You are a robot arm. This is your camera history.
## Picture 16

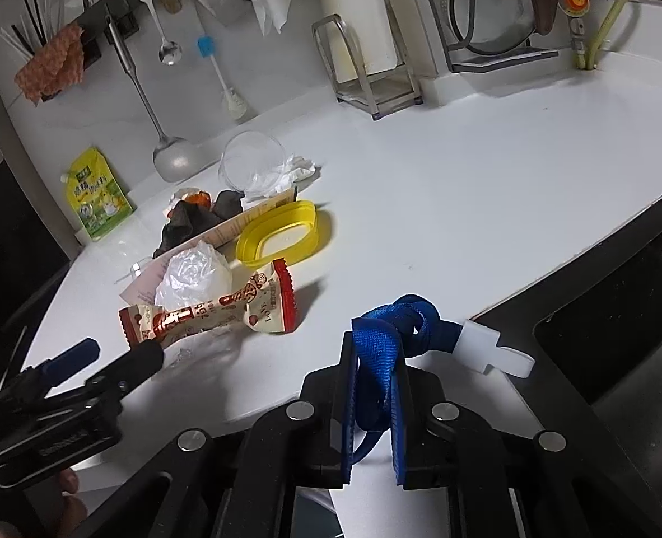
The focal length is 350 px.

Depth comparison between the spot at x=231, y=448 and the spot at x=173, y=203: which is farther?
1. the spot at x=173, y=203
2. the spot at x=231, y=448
1
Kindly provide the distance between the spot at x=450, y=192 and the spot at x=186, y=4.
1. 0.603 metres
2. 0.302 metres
1
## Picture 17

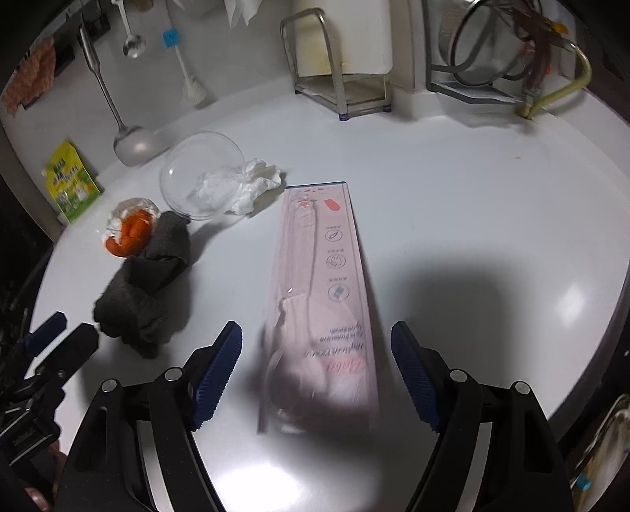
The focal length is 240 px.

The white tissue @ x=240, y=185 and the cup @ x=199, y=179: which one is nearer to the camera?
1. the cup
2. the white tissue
1
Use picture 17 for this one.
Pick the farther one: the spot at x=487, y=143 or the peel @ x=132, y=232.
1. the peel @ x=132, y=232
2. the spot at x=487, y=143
2
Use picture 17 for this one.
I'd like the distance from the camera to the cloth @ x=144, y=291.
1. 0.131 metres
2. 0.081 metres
1
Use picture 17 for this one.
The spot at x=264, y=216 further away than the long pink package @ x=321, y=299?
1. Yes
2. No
1
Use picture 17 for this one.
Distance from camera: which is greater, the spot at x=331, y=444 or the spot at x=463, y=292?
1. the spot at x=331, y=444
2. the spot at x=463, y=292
2
